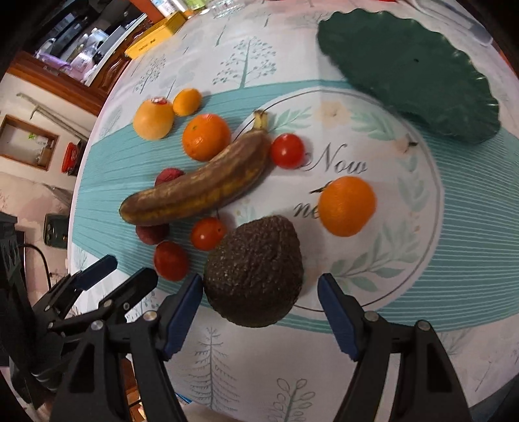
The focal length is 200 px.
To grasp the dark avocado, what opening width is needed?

6.0cm

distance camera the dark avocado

10.2cm

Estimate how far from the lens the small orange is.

10.7cm

